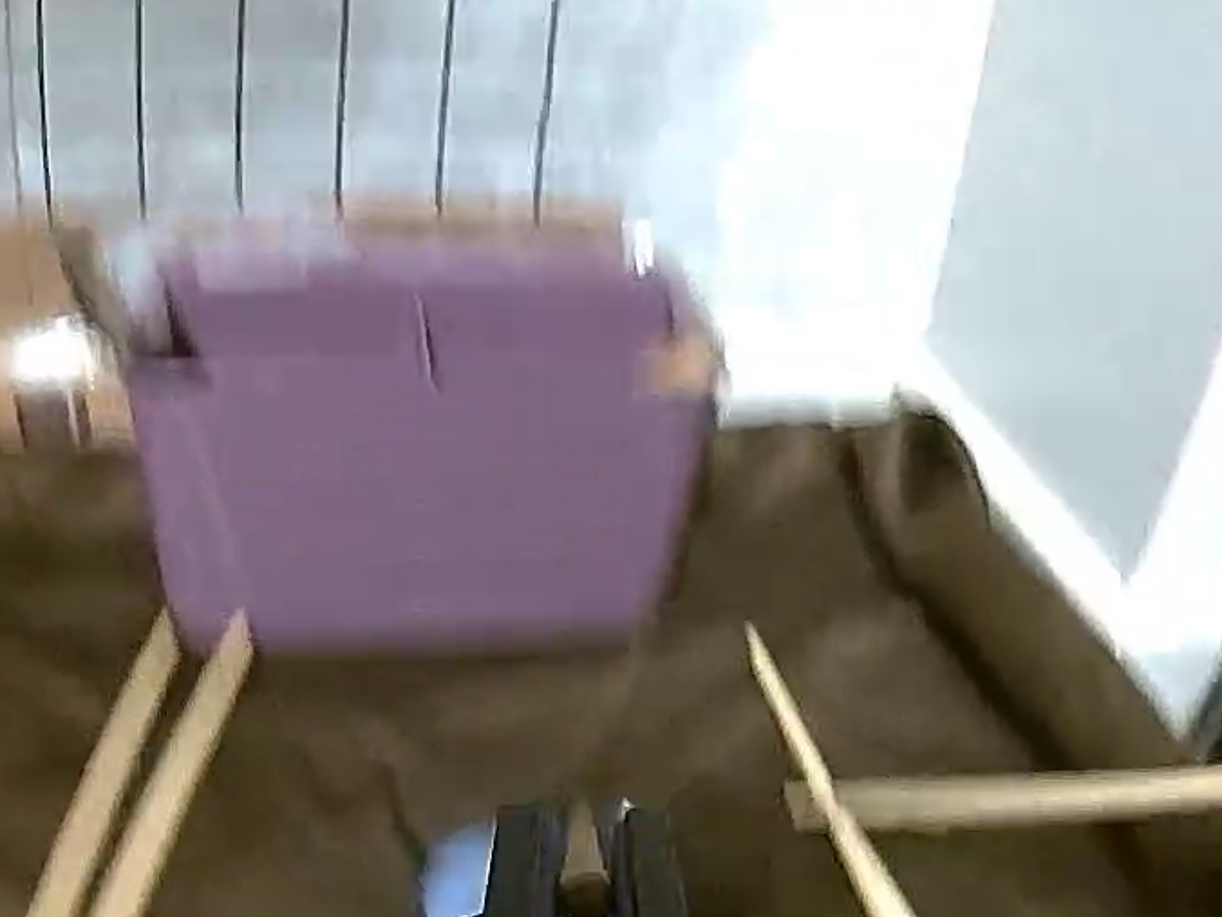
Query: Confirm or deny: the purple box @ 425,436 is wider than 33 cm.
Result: no
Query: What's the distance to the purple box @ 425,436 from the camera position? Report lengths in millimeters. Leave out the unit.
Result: 338
